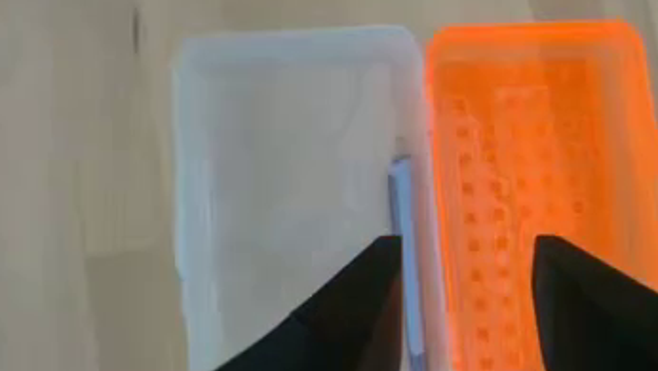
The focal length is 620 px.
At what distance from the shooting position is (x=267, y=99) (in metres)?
0.362

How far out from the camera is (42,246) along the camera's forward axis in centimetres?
35.1

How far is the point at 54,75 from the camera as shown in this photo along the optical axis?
0.361 m

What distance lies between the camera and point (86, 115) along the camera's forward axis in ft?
1.178

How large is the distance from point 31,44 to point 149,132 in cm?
8.1

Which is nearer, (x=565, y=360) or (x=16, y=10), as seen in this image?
(x=565, y=360)

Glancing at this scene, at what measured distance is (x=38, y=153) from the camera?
0.356 metres

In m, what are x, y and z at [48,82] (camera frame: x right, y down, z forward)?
(-0.154, -0.057, 0.360)

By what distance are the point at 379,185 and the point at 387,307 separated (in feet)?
0.880

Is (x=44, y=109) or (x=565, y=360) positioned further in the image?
(x=44, y=109)

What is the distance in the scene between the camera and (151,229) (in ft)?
1.163

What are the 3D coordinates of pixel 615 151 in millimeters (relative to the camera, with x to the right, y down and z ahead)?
(178, -21, 366)

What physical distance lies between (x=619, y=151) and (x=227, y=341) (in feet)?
0.846

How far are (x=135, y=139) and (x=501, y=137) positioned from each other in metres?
0.212

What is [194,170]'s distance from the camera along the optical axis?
1.173 feet

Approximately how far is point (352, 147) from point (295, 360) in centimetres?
29.8

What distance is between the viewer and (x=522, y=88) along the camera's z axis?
1.216ft

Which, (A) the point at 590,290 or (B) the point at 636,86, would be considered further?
(B) the point at 636,86

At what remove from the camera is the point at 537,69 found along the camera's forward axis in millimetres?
372

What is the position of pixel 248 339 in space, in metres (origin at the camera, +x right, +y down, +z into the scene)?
(-0.043, 0.084, 0.349)

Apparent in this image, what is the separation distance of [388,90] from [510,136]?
80 mm
